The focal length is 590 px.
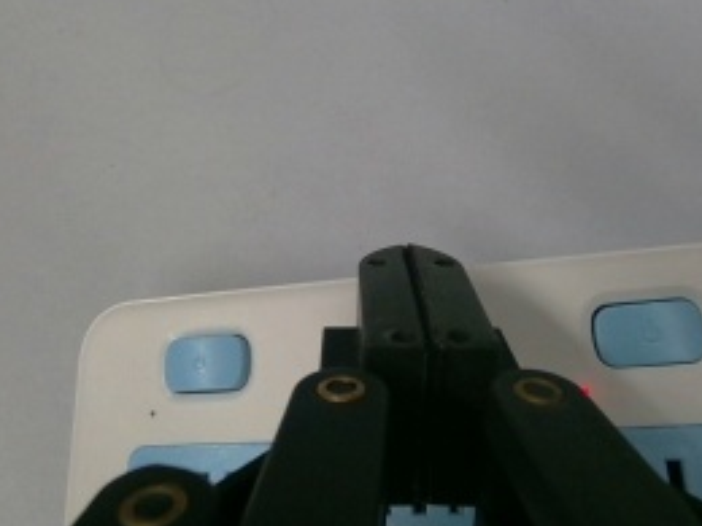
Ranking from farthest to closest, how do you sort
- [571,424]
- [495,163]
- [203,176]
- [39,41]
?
[39,41] → [203,176] → [495,163] → [571,424]

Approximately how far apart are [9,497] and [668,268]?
168 mm

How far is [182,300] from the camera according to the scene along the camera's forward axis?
0.412 feet

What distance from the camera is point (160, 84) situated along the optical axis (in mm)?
178

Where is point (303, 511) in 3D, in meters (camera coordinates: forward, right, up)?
(0.051, -0.004, -0.021)

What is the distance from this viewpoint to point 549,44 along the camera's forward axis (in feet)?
0.489

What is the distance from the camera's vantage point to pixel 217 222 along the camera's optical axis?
0.527 feet

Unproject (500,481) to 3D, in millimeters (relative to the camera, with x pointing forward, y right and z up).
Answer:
(67, 17, -25)

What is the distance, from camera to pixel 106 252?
168 millimetres

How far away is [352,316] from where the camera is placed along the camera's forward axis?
10.4 cm

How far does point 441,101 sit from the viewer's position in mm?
153

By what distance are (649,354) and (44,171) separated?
173 mm

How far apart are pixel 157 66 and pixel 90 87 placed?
24mm

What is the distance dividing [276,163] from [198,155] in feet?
0.082

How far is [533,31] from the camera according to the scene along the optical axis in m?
0.151

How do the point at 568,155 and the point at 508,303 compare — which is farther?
the point at 568,155

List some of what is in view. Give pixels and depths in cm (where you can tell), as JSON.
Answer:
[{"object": "small red light", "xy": [587, 389]}, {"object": "strip", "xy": [527, 292], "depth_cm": 10.8}]

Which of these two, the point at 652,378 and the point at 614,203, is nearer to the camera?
the point at 652,378
